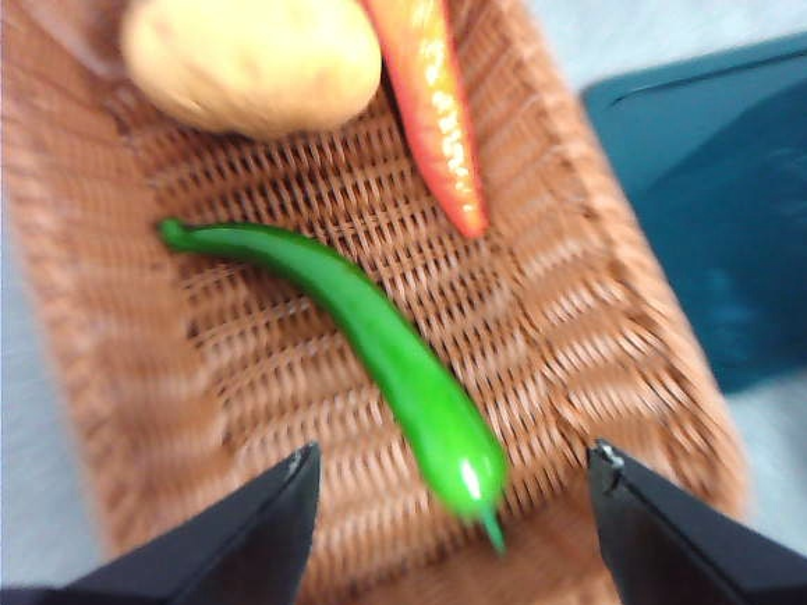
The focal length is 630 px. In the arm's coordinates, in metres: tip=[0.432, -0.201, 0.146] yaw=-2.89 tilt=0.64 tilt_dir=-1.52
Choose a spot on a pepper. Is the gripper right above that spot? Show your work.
Pepper: pixel (410, 27)
Where the gripper would land: (411, 485)
Error right in the picture ≈ -0.006 m
Error up in the picture ≈ 0.171 m
Picture right, in the arm's axes = (cos(yaw), sin(yaw)) = (cos(-2.89), sin(-2.89)) = (-0.969, -0.249)
Picture up, in the arm's axes = (-sin(yaw), cos(yaw)) = (0.249, -0.969)
Move = error right × picture right + error up × picture up = -0.006 × (-0.969, -0.249) + 0.171 × (0.249, -0.969) = (0.048, -0.164) m
New position = tip + move = (0.432, -0.201) + (0.048, -0.164) = (0.480, -0.365) m
Length of the move = √(0.048² + (-0.164)²) = 0.171 m
Lined up (within 0.02 m)? 0.171 ≥ 0.02, so no
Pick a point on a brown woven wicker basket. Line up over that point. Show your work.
Brown woven wicker basket: pixel (200, 368)
Where the gripper would land: (411, 485)
Error right in the picture ≈ -0.081 m
Error up in the picture ≈ 0.043 m
Picture right, in the arm's axes = (cos(yaw), sin(yaw)) = (cos(-2.89), sin(-2.89)) = (-0.969, -0.249)
Picture up, in the arm's axes = (-sin(yaw), cos(yaw)) = (0.249, -0.969)
Move = error right × picture right + error up × picture up = -0.081 × (-0.969, -0.249) + 0.043 × (0.249, -0.969) = (0.089, -0.021) m
New position = tip + move = (0.432, -0.201) + (0.089, -0.021) = (0.521, -0.222) m
Length of the move = √(0.089² + (-0.021)²) = 0.091 m
Lined up before the move (within 0.02 m)? 0.091 ≥ 0.02, so no
